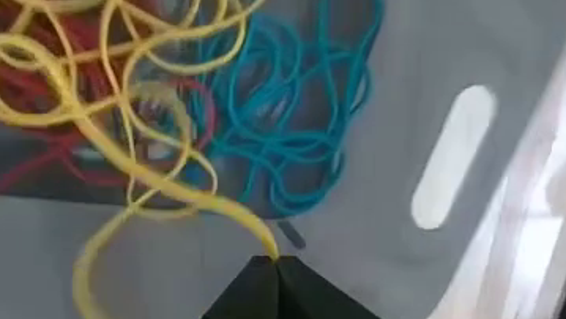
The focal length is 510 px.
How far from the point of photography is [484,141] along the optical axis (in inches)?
12.35

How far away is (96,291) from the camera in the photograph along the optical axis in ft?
0.761

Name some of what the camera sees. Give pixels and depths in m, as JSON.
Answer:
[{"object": "bin", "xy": [476, 26], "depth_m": 0.276}]

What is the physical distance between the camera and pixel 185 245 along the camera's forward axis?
0.243 m

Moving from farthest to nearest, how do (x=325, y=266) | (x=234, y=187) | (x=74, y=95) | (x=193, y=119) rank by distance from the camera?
(x=325, y=266)
(x=234, y=187)
(x=193, y=119)
(x=74, y=95)

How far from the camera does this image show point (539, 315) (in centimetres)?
42.2

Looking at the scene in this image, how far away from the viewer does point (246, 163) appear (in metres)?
0.232

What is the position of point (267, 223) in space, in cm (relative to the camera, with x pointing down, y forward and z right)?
(3.2, 25.6, -0.9)

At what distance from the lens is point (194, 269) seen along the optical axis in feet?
0.825

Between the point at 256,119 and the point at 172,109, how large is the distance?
3.8cm

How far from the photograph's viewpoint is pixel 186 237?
9.49 inches

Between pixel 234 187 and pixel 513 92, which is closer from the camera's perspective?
pixel 234 187

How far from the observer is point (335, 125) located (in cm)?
24.9

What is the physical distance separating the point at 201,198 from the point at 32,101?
0.086 meters

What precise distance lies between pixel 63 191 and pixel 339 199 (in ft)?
0.470

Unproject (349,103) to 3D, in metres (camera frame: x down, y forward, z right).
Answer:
(-0.026, 0.250, 0.030)

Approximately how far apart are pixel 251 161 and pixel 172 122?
0.043 meters

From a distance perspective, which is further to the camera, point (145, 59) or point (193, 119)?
point (193, 119)
